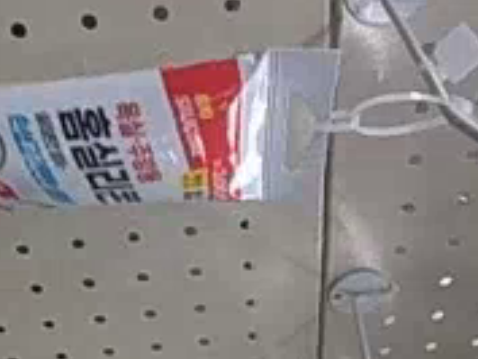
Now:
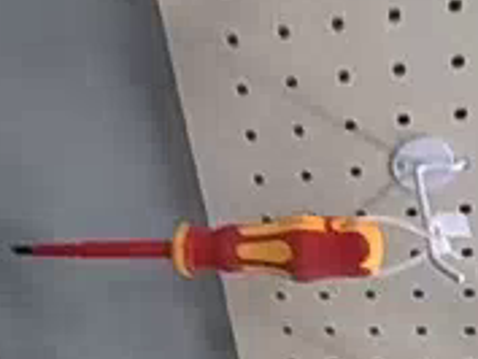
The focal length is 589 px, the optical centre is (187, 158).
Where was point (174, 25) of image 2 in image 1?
out of view
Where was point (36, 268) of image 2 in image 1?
out of view
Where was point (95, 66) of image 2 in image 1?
out of view
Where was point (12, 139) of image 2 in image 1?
out of view
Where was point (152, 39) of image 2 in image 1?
out of view
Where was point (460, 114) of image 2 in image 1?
out of view
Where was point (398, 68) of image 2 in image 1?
out of view
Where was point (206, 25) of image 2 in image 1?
out of view
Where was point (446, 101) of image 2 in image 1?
out of view
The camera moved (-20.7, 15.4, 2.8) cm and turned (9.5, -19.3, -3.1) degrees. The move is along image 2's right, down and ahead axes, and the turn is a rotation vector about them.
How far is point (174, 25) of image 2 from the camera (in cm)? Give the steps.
In image 1: out of view, so can't triangulate
Depth by eye ≈ 33.7 cm
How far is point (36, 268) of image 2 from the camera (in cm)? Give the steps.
In image 1: out of view, so can't triangulate
Depth by eye ≈ 48.9 cm
